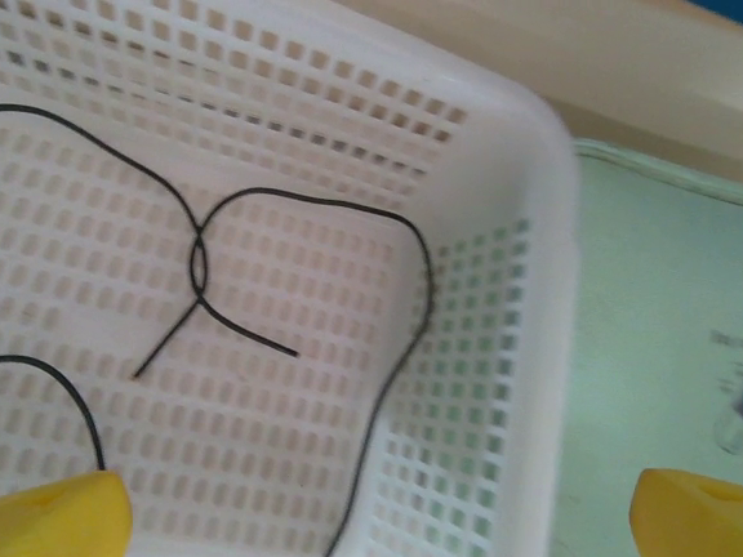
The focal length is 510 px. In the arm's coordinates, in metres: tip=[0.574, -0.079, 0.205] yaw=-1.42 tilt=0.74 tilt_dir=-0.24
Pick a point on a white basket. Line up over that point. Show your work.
White basket: at (231, 96)
Going straight down, the gripper lands at: (268, 453)
Offset right in the image ≈ -0.028 m
Offset up in the image ≈ 0.159 m
Image right, in the arm's axes = (cos(yaw), sin(yaw)) = (cos(-1.42), sin(-1.42)) = (0.150, -0.989)
Image up, in the arm's axes = (-sin(yaw), cos(yaw)) = (0.989, 0.150)
Move = offset right * image right + offset up * image up = -0.028 * (0.150, -0.989) + 0.159 * (0.989, 0.150) = (0.153, 0.052) m
New position = tip + move = (0.574, -0.079) + (0.153, 0.052) = (0.727, -0.027) m
Length of the move = sqrt(0.153^2 + 0.052^2) = 0.162 m
Lined up already (within 0.02 m)? 0.162 >= 0.02, so no
